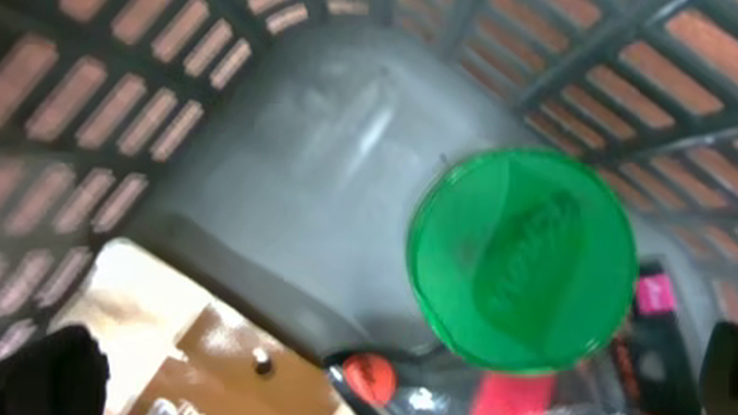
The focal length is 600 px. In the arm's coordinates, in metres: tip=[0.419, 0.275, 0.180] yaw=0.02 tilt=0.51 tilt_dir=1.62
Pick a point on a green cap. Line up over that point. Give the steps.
Green cap: pixel (520, 245)
Going straight down, the gripper lands at: (405, 271)
Gap right in the picture ≈ 0.034 m
Gap up in the picture ≈ 0.007 m
Picture right, in the arm's axes = (cos(yaw), sin(yaw)) = (cos(0.02), sin(0.02)) = (1.000, 0.020)
Picture up, in the arm's axes = (-sin(yaw), cos(yaw)) = (-0.020, 1.000)
Move = gap right × picture right + gap up × picture up = 0.034 × (1.000, 0.020) + 0.007 × (-0.020, 1.000) = (0.034, 0.008) m
Goal = tip + move = (0.419, 0.275) + (0.034, 0.008) = (0.453, 0.283) m
Distance to move = √(0.034² + 0.008²) = 0.035 m
Lined up before the move (within 0.02 m)? 0.035 ≥ 0.02, so no
